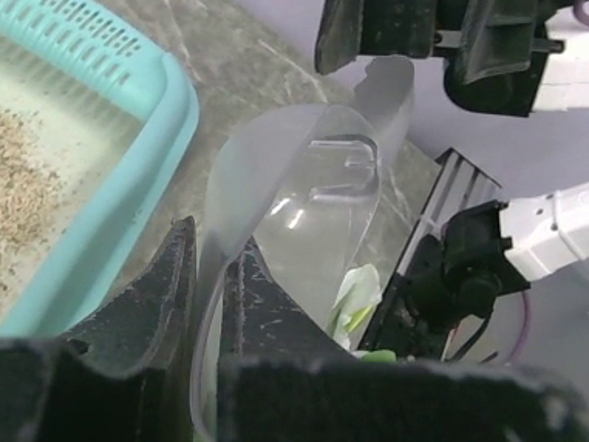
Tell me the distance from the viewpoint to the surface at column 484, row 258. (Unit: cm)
In this image, the depth of the surface at column 484, row 258 is roughly 57.6 cm.
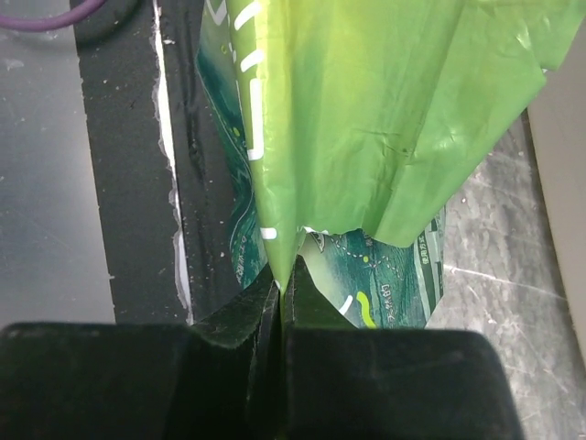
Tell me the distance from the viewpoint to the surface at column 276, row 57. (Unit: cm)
In this image, the depth of the surface at column 276, row 57 is roughly 9.7 cm.
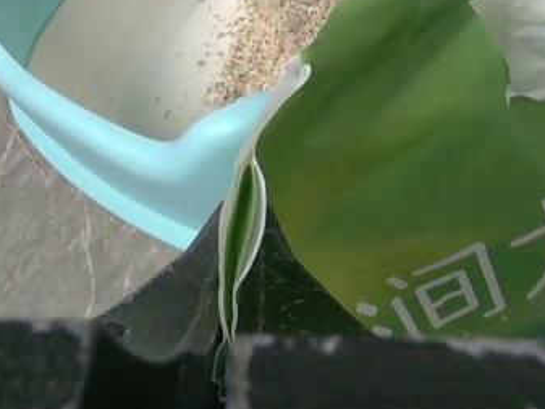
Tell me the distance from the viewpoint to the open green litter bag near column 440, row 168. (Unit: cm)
In this image, the depth of the open green litter bag near column 440, row 168 is roughly 16.6 cm.
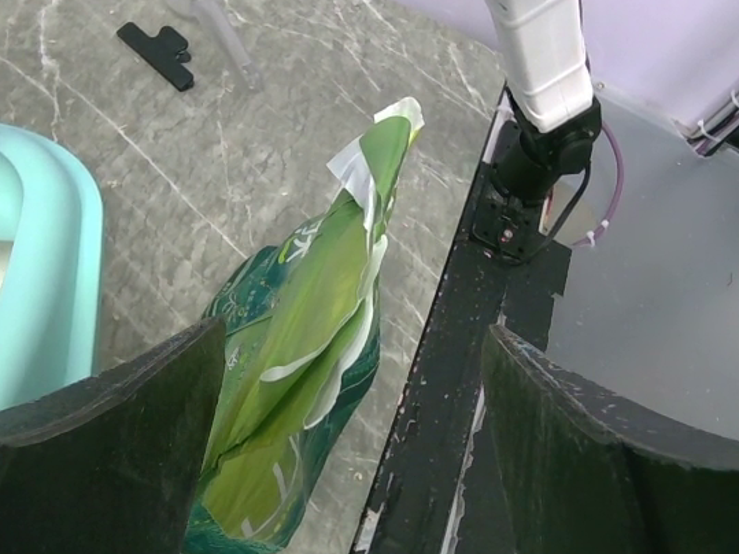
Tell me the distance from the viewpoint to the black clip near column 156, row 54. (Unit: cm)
In this image, the depth of the black clip near column 156, row 54 is roughly 54.9 cm.
